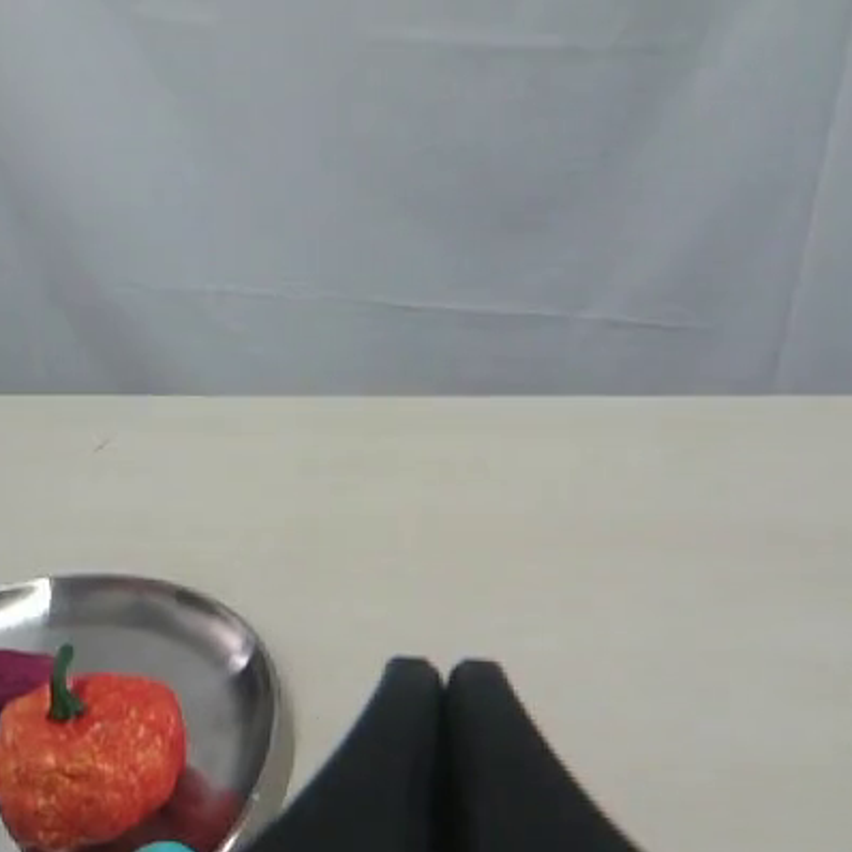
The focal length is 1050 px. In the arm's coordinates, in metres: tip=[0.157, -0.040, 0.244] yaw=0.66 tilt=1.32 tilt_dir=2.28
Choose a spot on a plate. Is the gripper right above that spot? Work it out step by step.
Plate: pixel (225, 645)
Spot straight below the gripper: below the picture
Error right in the picture ≈ -0.134 m
Error up in the picture ≈ 0.304 m
Picture right, in the arm's axes = (cos(yaw), sin(yaw)) = (cos(0.66), sin(0.66)) = (0.790, 0.613)
Picture up, in the arm's axes = (-sin(yaw), cos(yaw)) = (-0.613, 0.790)
Move = error right × picture right + error up × picture up = -0.134 × (0.790, 0.613) + 0.304 × (-0.613, 0.790) = (-0.292, 0.158) m
New position = tip + move = (0.157, -0.040) + (-0.292, 0.158) = (-0.135, 0.118) m
Length of the move = √((-0.292)² + 0.158²) = 0.332 m
Lined up (within 0.02 m)? 0.332 ≥ 0.02, so no
